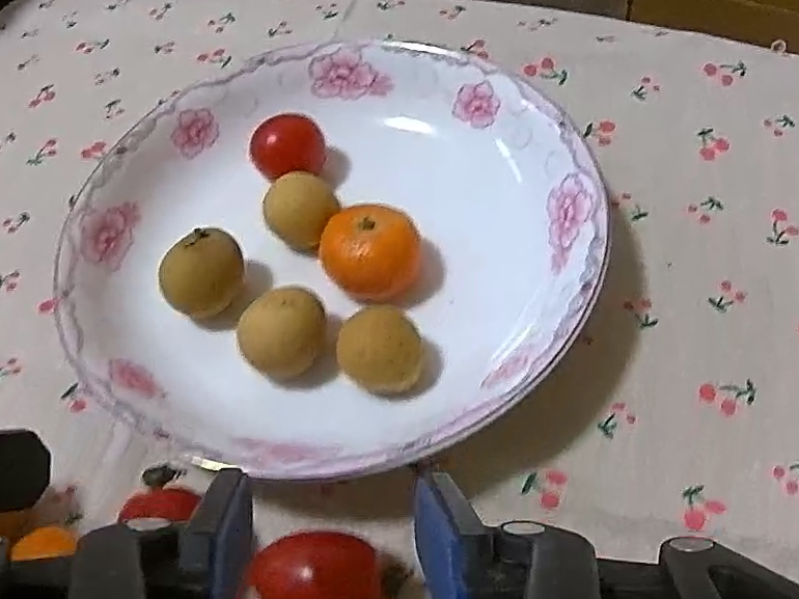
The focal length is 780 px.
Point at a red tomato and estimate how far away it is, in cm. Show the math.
Position in the image: (284, 143)
Edge pixels: (250, 150), (324, 140)
Apparent span = √((324 − 250)² + (150 − 140)²) = 75 px
Physical span ≈ 2.8 cm
Distance from the camera = focal length × physical span ÷ apparent span = 780 × 2.8 ÷ 75 = 29.1 cm
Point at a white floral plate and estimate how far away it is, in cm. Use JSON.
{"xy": [435, 134], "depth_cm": 29.5}
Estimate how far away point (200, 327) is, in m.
0.27
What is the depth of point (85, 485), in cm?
24.7
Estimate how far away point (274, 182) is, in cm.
28.9
